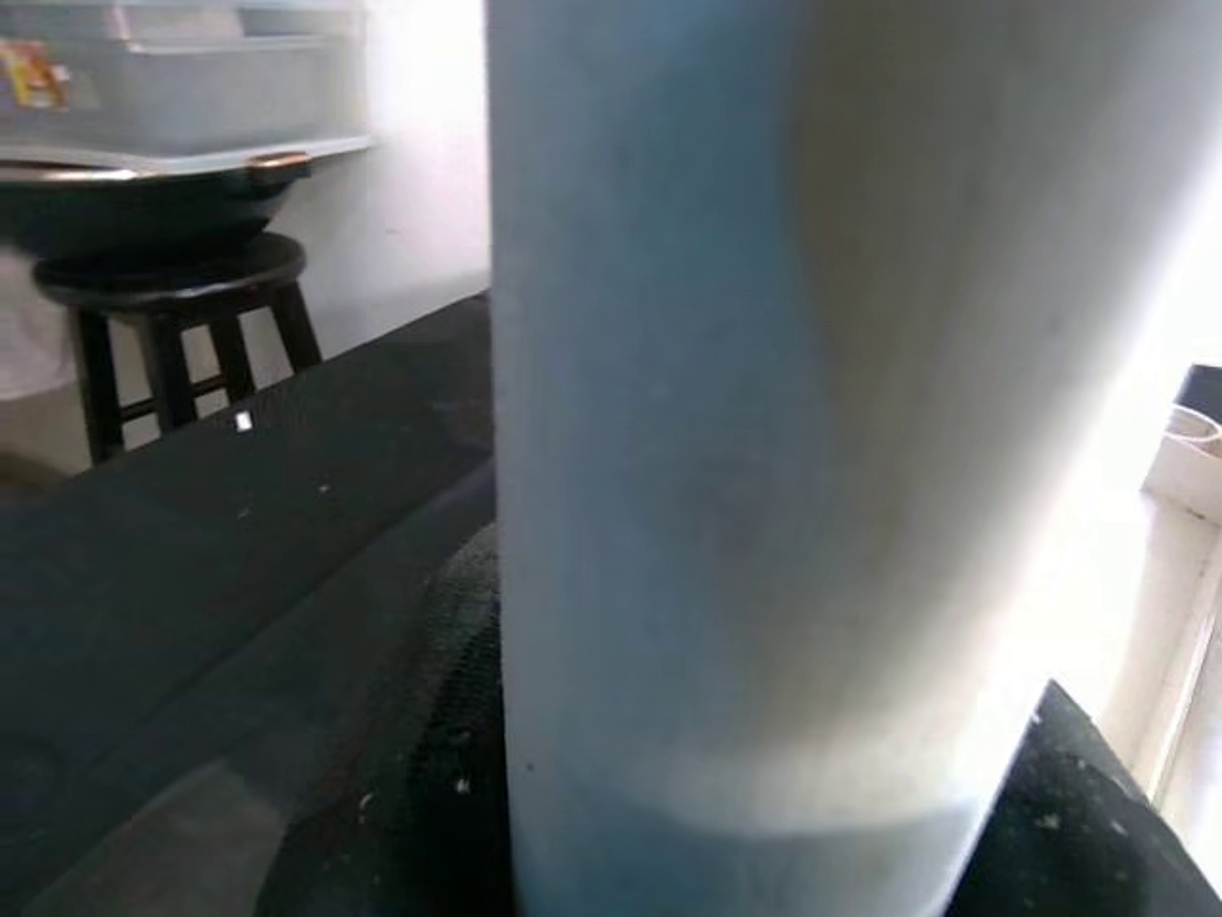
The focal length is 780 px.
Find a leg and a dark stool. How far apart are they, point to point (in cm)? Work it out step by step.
Leg: at (291, 314), depth ≈ 85.1 cm
Dark stool: at (159, 297), depth ≈ 76.6 cm
Gap across the image ≈ 9.6 cm
Depth gap = 85.1 - 76.6 = 8.5 cm
Distance = √(gap across the image² + depth gap²) = √(9.6² + 8.5²) = 12.8 cm
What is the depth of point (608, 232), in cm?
4.9
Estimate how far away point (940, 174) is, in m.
0.044
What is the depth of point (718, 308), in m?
0.049
